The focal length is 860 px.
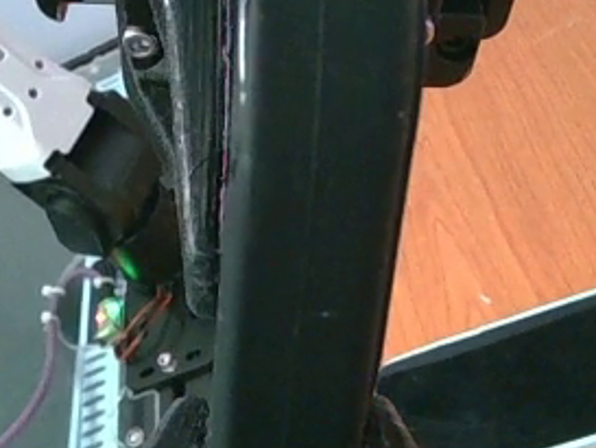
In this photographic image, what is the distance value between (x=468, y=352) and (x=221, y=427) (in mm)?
417

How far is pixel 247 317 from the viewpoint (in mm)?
69

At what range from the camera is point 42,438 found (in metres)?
0.59

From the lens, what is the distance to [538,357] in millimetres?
455

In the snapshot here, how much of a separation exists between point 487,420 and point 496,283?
83 millimetres

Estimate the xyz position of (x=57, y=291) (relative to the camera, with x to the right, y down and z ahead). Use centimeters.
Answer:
(-18.3, 5.1, 65.4)

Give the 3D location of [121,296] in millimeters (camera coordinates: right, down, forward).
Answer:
(-128, 51, 621)

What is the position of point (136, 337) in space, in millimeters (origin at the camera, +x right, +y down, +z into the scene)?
(-109, 75, 581)

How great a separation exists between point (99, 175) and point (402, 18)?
1.490 feet

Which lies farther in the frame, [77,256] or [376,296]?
[77,256]

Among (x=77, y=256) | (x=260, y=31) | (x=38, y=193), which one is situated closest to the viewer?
(x=260, y=31)

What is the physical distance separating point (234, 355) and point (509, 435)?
0.40 meters

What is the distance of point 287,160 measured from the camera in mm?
64

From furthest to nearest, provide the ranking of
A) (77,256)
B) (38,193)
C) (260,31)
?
(77,256) → (38,193) → (260,31)

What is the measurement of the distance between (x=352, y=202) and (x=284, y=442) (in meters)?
0.02

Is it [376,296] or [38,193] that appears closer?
[376,296]

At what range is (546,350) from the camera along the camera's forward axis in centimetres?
45.5

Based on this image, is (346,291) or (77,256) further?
(77,256)

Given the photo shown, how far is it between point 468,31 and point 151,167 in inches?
15.02

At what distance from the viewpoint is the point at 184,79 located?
106 mm

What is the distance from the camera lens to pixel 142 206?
0.53 metres

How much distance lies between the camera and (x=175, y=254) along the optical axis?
57.9 cm

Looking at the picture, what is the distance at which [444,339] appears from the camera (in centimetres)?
48.7
